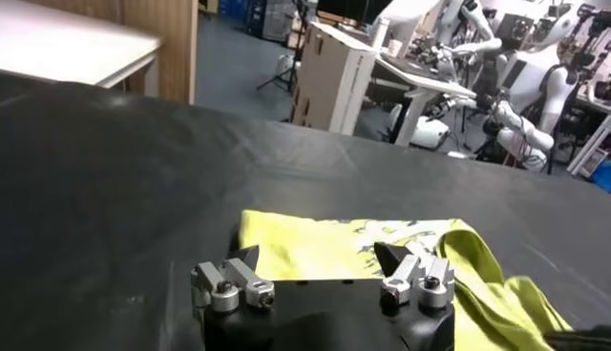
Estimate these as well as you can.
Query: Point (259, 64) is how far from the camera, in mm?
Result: I'd estimate 4191 mm.
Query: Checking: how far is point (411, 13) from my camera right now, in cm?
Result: 236 cm, roughly.
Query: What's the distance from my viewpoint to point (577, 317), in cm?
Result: Roughly 36 cm.
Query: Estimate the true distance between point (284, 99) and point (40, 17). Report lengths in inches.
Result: That's roughly 98 in.
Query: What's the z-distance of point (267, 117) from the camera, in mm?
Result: 2741 mm from the camera.
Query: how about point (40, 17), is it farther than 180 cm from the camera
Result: Nope
